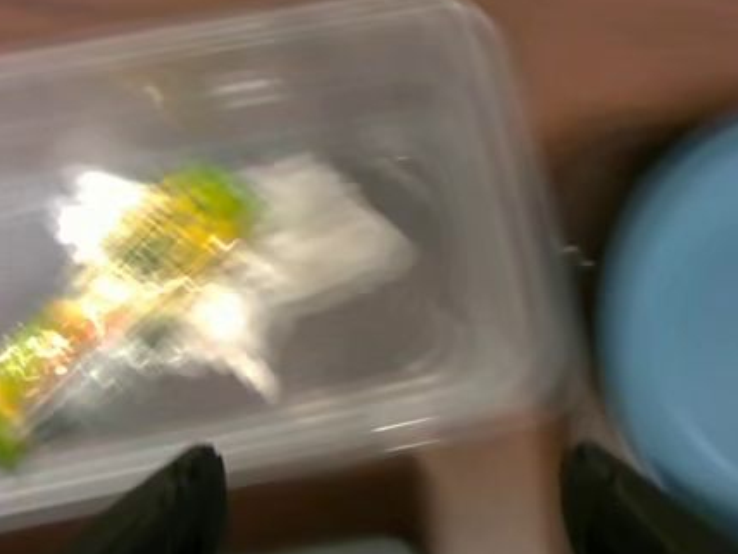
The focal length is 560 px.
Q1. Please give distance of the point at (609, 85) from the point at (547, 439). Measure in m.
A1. The distance of the point at (609, 85) from the point at (547, 439) is about 0.176 m.

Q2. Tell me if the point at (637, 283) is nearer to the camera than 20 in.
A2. Yes

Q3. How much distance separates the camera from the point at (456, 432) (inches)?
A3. The point at (456, 432) has a depth from the camera of 9.9 in.

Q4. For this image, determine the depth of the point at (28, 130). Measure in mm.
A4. Looking through the camera, the point at (28, 130) is about 272 mm away.

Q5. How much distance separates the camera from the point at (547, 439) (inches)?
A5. The estimated depth of the point at (547, 439) from the camera is 9.8 in.

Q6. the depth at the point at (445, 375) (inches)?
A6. The point at (445, 375) lies at roughly 10.0 in from the camera.

